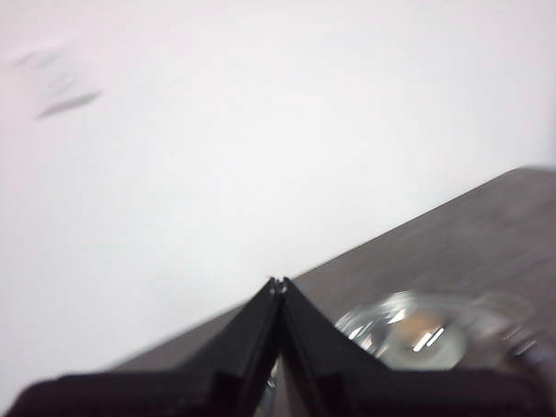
range to the spot at 405,127:
90.4 cm.
depth of the spot at 335,130:
84.8 cm.
the spot at 144,103 camera range:
70.0 cm.
the spot at 422,240 camera distance:
94.0 cm.
